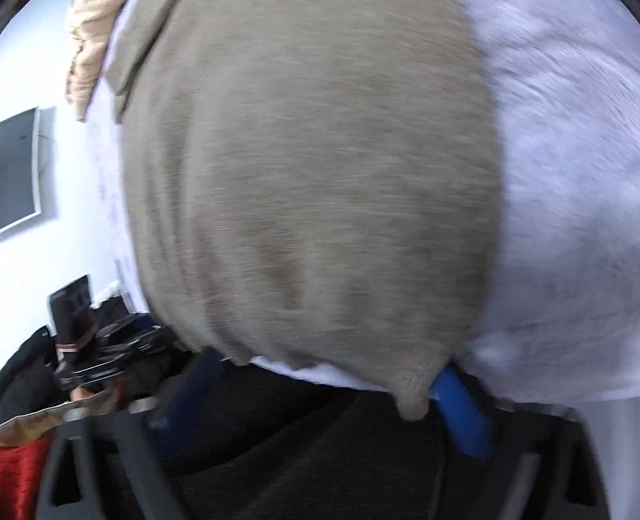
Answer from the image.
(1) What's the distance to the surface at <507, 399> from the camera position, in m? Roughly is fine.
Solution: 0.08 m
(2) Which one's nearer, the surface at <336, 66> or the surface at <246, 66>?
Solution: the surface at <336, 66>
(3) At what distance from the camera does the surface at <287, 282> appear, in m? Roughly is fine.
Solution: 0.12 m
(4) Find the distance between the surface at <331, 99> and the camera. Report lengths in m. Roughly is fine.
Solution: 0.09 m
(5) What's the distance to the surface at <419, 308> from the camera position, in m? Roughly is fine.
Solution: 0.09 m
